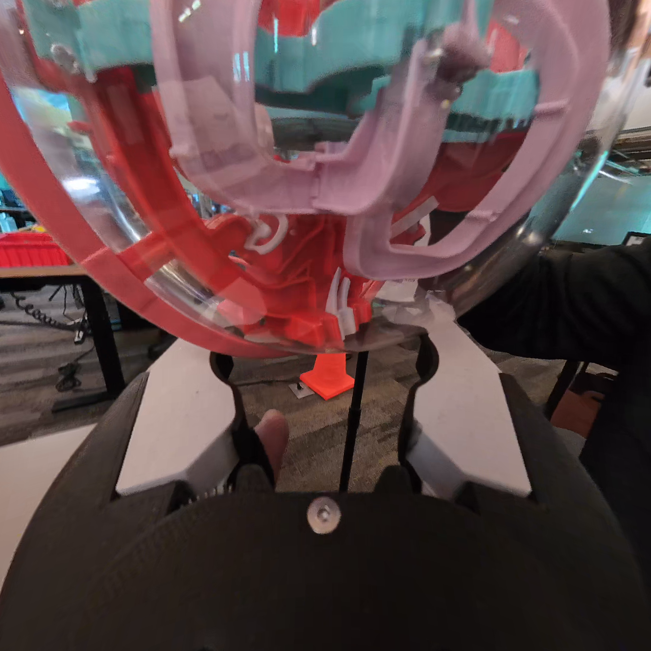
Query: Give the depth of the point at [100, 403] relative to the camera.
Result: ~1538 mm
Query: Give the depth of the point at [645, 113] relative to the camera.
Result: ~3405 mm
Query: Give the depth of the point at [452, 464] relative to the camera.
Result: ~61 mm
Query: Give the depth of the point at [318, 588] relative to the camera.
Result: ~41 mm
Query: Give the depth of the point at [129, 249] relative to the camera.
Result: ~57 mm
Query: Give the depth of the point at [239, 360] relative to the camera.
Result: ~2103 mm
